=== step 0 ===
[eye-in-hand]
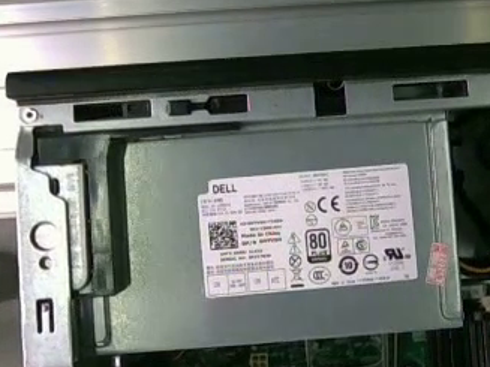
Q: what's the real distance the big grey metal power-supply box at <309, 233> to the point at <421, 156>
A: Roughly 0.050 meters.
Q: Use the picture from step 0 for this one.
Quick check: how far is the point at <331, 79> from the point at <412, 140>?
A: They're about 0.038 meters apart.
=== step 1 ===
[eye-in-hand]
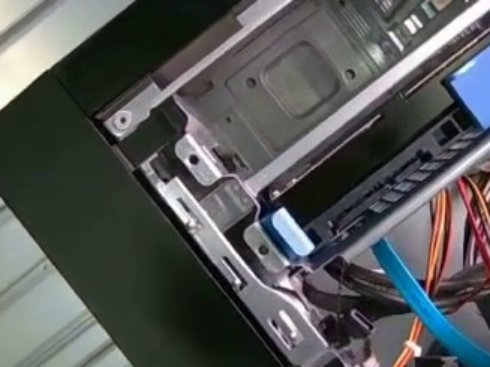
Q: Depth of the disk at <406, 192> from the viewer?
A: 0.199 meters, roughly.
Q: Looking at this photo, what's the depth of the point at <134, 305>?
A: 0.179 meters or so.
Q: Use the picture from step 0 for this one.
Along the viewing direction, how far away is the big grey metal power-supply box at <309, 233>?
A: Maybe 0.216 meters.
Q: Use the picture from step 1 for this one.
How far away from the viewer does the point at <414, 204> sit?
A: I'd say 0.198 meters.
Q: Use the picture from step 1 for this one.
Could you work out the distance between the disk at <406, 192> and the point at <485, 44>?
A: Best guess: 0.055 meters.
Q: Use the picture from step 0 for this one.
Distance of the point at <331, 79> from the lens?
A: Somewhere near 0.206 meters.
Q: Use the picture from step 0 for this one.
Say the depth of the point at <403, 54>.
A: 0.206 meters.
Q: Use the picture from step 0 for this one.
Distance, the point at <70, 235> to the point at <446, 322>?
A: Estimated: 0.137 meters.
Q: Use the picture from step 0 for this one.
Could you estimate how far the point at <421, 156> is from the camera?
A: Its depth is about 0.215 meters.
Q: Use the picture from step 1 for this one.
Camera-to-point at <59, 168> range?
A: Depth: 0.178 meters.
